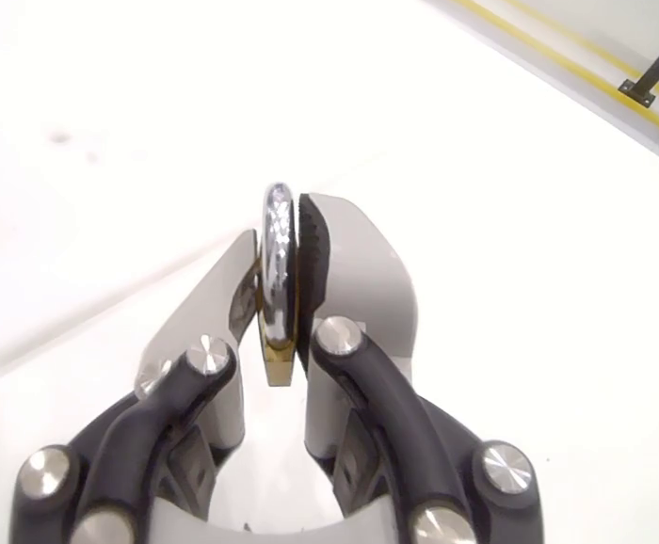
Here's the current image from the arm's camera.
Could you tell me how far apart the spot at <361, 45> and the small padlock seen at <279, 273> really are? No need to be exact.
Close to 350 millimeters.
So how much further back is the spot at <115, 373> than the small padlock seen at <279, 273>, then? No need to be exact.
87 millimeters.
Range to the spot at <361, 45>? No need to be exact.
Its depth is about 389 millimeters.
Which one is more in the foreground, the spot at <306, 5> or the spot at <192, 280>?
The spot at <192, 280> is the nearer one.
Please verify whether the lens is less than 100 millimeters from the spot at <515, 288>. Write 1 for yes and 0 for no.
0
